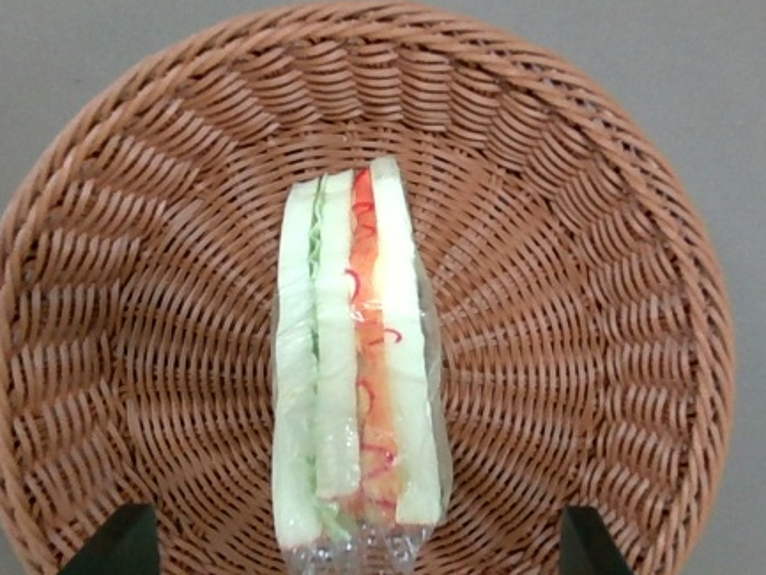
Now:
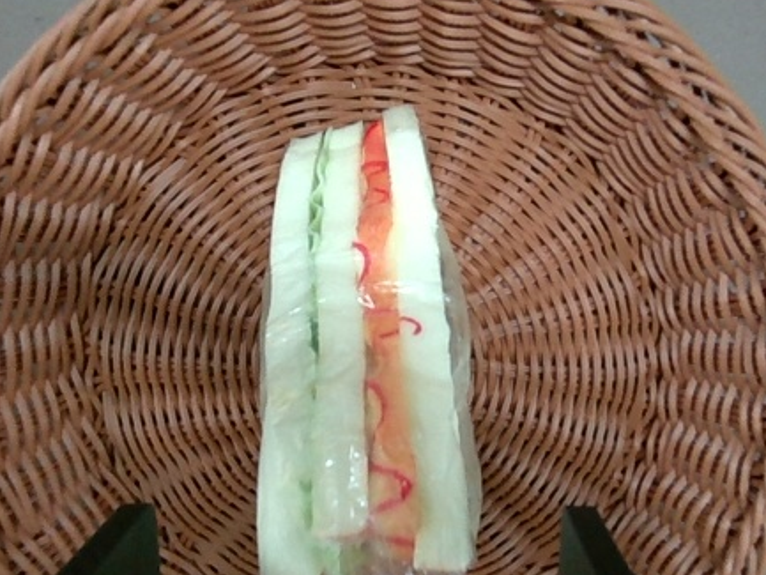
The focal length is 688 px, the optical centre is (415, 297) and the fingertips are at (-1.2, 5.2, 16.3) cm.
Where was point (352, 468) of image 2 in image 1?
[347, 443]
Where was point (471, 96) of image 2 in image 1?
[443, 147]
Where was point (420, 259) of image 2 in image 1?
[400, 282]
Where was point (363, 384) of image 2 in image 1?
[355, 380]
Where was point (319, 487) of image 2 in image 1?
[321, 458]
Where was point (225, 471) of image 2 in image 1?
[233, 468]
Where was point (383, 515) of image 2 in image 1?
[371, 481]
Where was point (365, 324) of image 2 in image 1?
[356, 334]
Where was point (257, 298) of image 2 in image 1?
[263, 316]
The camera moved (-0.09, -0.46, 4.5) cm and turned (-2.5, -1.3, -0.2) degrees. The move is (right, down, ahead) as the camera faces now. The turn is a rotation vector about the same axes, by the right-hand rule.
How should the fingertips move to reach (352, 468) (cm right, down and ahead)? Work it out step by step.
Same point in image 1: (347, 443)
Lens distortion: small
Without the rotation = (347, 443) rotated by (2.5, 1.3, 0.2) degrees = (363, 411)
Disparity in y = 411 - 468 = -57 px
Pixels from centre = 411 - 297 = 114 px
Depth = (focal length * move down - pixels from centre * move ahead) / disparity = (688 * (-0.46) - 114 * 4.5) / (-57) = (-316.48 - 513) / (-57) = -829.48 / (-57) = 14.6 cm
Right of the camera = (x - centre x) * depth / focal length = (352 - 415) * 14.6 / 688 = -1.3 cm
Down from the camera = (y - centre y) * depth / focal length = (468 - 297) * 14.6 / 688 = 3.6 cm
From the fingertips = (right, down, depth) - fingertips = (-1.3, 3.6, 14.6) - (-1.2, 5.2, 16.3) = (-0.1, -1.6, -1.7) cm
Between the fingers? no
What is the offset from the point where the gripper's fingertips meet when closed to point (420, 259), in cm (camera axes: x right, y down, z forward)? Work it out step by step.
Same point in image 1: (400, 282)
Lens distortion: small
Without the rotation = (400, 282) rotated by (2.5, 1.3, 0.2) degrees = (416, 252)
Disparity in y = 252 - 259 = -7 px, too small to triangulate
Depth ~ 16.7 cm
Right of the camera = (x - centre x) * depth / focal length = (420 - 415) * 16.7 / 688 = 0.1 cm
Down from the camera = (y - centre y) * depth / focal length = (259 - 297) * 16.7 / 688 = -0.9 cm
From the fingertips = (right, down, depth) - fingertips = (0.1, -0.9, 16.7) - (-1.2, 5.2, 16.3) = (1.3, -6.1, 0.4) cm
Between the fingers? no
